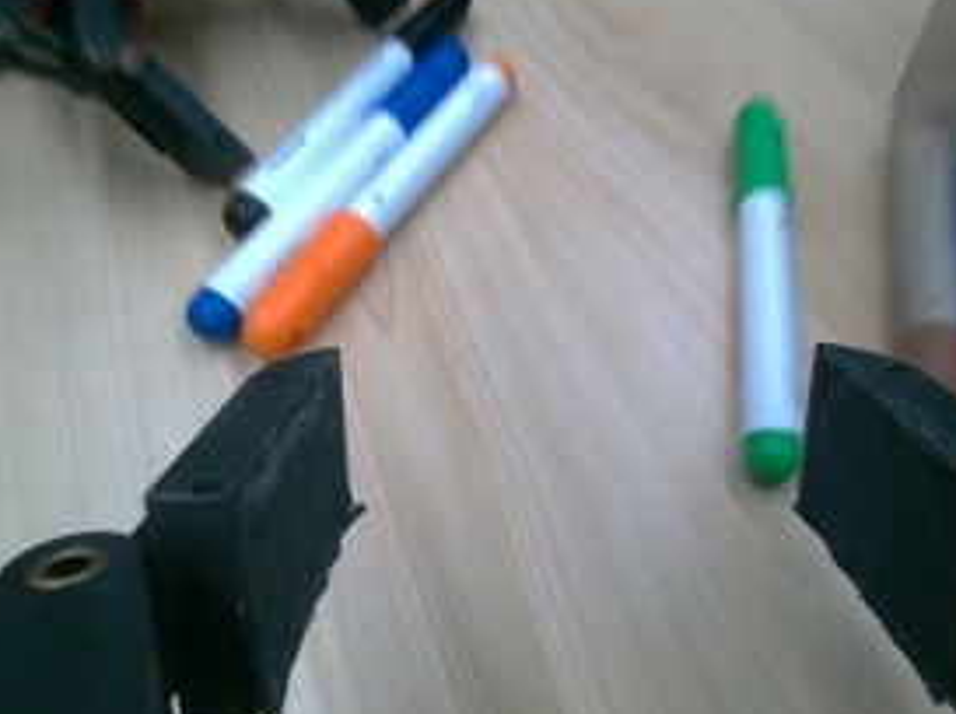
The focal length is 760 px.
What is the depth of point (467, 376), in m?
0.204
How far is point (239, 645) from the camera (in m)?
0.068
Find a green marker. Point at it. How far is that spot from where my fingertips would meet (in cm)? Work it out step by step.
Where the fingertips would meet: pixel (573, 388), depth ≈ 11.2 cm
Green marker: pixel (768, 281), depth ≈ 20.8 cm
Ahead = object depth - fingertip depth = 20.8 - 11.2 = 9.6 cm
Right of the fingertips ≈ 6.1 cm
Down from the fingertips ≈ -2.3 cm
Total distance = sqrt(ahead^2 + right^2 + down^2) = sqrt(9.6^2 + 6.1^2 + (-2.3)^2) = 11.6 cm
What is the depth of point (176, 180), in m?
0.240
